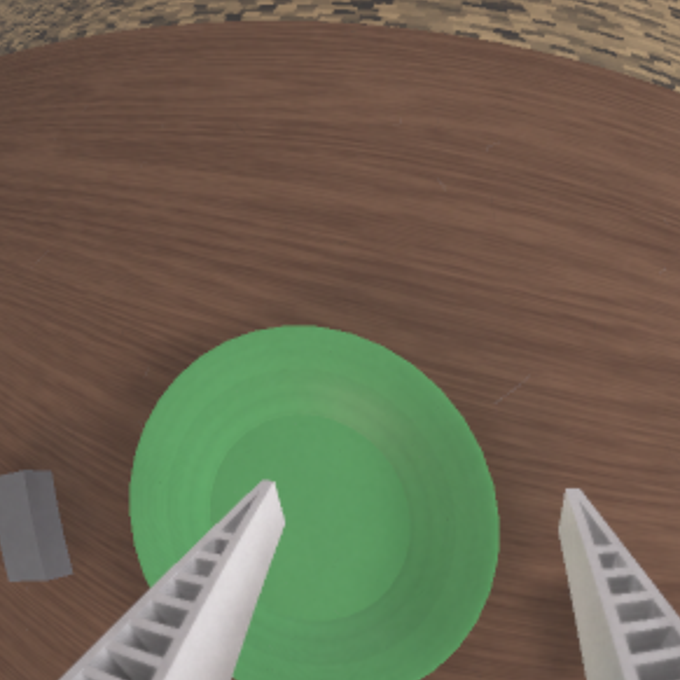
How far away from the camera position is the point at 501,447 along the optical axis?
0.679 feet

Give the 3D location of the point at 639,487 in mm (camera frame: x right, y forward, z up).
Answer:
(140, 186, -73)

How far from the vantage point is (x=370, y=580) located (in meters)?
0.204

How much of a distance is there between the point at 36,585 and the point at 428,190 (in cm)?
36.3

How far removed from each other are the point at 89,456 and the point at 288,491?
0.135 metres

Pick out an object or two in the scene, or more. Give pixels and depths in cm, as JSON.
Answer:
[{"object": "block", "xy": [29, 526], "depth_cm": 23.3}, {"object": "plate", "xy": [349, 505], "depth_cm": 21.4}]

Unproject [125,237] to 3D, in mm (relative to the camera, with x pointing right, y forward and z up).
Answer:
(-145, 287, 65)

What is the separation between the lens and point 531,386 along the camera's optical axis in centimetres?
20.9

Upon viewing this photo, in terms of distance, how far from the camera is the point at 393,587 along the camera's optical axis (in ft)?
0.656

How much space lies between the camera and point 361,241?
24.6 centimetres

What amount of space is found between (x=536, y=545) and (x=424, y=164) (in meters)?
0.209

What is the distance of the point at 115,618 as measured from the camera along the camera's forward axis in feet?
0.771

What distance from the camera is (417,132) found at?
10.04 inches

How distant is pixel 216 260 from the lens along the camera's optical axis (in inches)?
10.42
